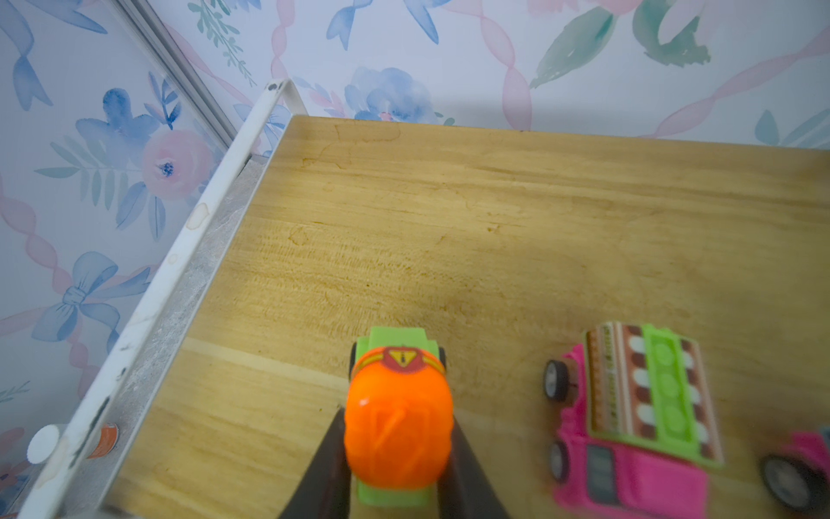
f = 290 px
Left or right: which way must the jaws travel to line up with the pink truck seen at [618, 480]?
(A) right
(B) left

A

